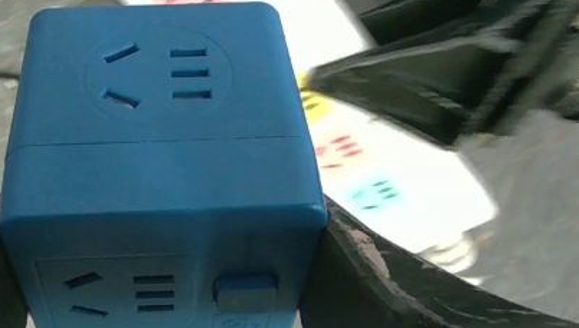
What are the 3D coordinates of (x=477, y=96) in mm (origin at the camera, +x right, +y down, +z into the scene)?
(89, -33, 320)

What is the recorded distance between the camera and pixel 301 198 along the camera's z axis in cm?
11.4

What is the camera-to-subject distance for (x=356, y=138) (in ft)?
1.220

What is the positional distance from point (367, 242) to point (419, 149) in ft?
0.908

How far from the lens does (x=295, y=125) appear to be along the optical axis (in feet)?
0.411

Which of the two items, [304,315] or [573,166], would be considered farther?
[573,166]

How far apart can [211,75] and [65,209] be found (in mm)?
44

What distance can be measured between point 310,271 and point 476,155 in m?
0.445

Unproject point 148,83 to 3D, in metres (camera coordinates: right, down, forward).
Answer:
(-0.029, -0.017, 0.125)

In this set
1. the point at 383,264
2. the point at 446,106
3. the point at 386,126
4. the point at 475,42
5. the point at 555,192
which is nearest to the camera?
the point at 383,264

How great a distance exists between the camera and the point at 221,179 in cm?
11.3

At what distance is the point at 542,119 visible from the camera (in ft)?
2.071

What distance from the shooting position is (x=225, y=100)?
0.411 ft

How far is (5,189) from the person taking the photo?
0.346 ft

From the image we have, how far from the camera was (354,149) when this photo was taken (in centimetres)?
37.5

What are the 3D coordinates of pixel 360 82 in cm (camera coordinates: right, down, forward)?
(3.4, -4.1, 32.1)

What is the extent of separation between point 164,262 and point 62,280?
0.066ft

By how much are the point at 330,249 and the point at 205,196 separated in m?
0.024

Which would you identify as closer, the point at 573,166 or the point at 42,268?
the point at 42,268

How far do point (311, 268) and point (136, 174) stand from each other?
4.1 cm

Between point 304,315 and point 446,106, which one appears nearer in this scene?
point 304,315

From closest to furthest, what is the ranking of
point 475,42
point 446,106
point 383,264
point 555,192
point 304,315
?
point 383,264 < point 304,315 < point 475,42 < point 446,106 < point 555,192

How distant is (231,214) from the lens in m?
0.111
